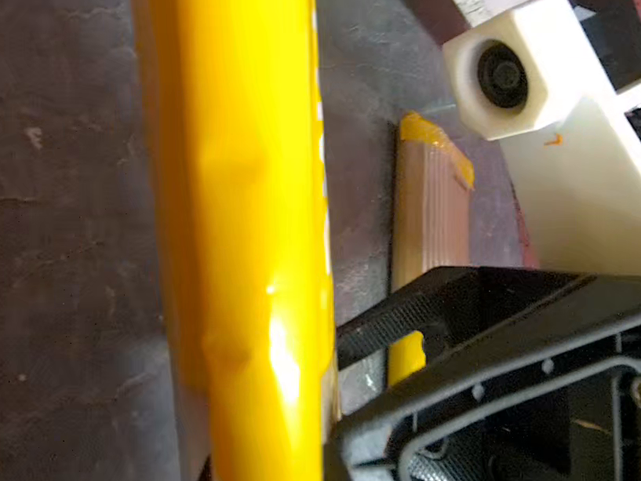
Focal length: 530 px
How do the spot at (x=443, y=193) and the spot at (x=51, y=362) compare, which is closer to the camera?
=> The spot at (x=51, y=362).
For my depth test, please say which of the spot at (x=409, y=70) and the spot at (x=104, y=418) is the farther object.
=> The spot at (x=409, y=70).
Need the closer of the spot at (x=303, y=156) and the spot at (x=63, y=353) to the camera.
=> The spot at (x=303, y=156).
